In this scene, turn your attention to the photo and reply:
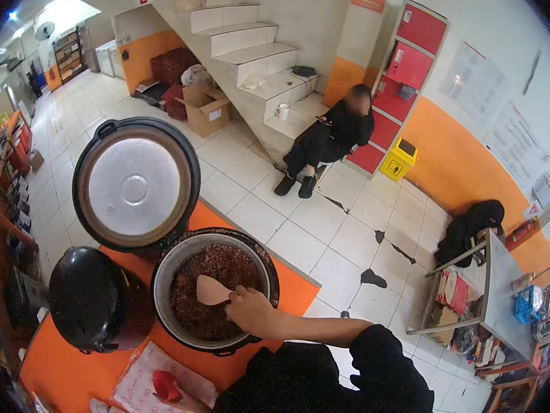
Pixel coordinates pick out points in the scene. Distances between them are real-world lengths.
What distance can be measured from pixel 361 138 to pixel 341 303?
1271 millimetres

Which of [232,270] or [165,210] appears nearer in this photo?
[165,210]

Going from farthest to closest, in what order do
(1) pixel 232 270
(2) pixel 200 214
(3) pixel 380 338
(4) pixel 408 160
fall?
1. (4) pixel 408 160
2. (2) pixel 200 214
3. (1) pixel 232 270
4. (3) pixel 380 338

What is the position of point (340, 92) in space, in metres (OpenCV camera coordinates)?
(0.521, -0.902, 1.442)

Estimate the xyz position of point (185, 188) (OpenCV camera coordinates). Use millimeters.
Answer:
(-183, -37, 405)

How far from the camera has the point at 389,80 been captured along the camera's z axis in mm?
1186

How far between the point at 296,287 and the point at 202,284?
26.4cm

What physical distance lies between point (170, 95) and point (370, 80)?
6.930 feet

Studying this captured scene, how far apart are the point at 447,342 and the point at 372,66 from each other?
2452 mm

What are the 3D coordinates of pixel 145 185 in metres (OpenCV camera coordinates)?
(-0.248, -0.039, 0.350)

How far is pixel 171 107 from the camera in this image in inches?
80.12

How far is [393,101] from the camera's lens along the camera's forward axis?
1.325 metres

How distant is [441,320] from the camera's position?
42.62 inches

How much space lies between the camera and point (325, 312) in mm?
1325

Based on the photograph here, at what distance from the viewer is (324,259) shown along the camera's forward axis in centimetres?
154.8

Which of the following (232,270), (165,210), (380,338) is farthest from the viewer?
(232,270)

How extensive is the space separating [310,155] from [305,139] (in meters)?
0.136

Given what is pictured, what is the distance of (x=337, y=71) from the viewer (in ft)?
4.336

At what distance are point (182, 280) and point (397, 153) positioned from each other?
6.890ft

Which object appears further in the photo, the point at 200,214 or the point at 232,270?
the point at 200,214

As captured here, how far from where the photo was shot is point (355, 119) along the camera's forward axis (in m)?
1.403

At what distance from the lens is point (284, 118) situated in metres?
1.690

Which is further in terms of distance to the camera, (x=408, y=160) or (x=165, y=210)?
(x=408, y=160)
